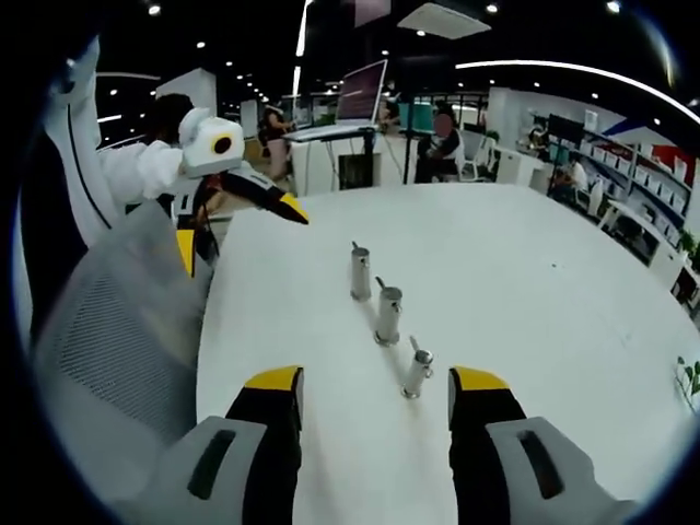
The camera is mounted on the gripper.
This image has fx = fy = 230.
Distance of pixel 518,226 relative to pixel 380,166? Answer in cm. 178.9
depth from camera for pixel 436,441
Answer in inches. 5.8
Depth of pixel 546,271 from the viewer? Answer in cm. 33.1
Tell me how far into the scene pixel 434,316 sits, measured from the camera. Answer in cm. 26.3
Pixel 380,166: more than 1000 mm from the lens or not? yes
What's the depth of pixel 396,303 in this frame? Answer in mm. 198
